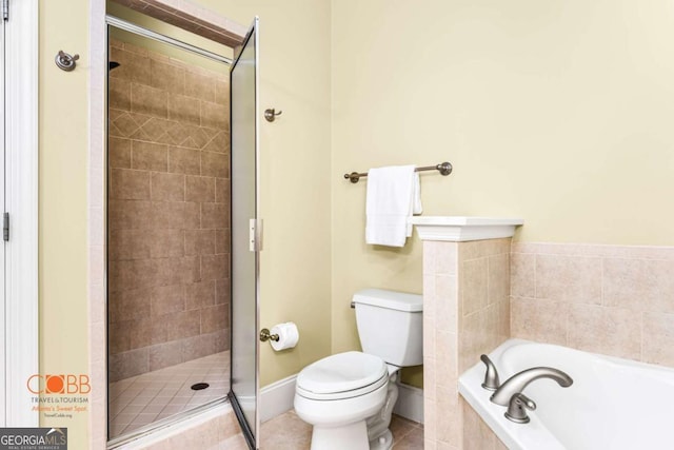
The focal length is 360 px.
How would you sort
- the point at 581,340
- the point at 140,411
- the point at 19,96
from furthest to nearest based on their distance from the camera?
the point at 140,411 > the point at 581,340 > the point at 19,96

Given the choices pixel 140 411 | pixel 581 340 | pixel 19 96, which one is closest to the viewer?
pixel 19 96

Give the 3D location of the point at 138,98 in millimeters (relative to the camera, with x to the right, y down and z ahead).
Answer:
(-1413, -900, 2533)

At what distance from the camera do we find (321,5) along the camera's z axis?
8.04 ft

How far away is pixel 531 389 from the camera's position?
1.41 meters

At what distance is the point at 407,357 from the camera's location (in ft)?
6.02

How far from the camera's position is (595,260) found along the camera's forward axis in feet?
5.12

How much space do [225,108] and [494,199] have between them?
226 centimetres

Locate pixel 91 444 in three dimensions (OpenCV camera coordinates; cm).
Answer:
(-99, 88, 143)

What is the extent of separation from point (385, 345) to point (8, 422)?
5.24ft

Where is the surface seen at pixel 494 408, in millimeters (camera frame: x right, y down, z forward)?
(506, 588, 1143)

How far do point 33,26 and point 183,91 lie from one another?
1.44 m

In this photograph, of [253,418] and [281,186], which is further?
[281,186]

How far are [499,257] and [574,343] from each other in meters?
0.49

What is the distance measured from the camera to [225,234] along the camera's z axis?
3012 millimetres

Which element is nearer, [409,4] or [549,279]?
[549,279]

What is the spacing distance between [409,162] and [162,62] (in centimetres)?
199

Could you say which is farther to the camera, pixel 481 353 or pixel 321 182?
pixel 321 182

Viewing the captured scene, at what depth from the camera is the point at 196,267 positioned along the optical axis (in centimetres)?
283

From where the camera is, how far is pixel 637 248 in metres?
1.46

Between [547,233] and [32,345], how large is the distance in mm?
2213

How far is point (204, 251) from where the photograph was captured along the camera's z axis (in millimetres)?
2883

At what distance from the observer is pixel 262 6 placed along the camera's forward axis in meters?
2.07
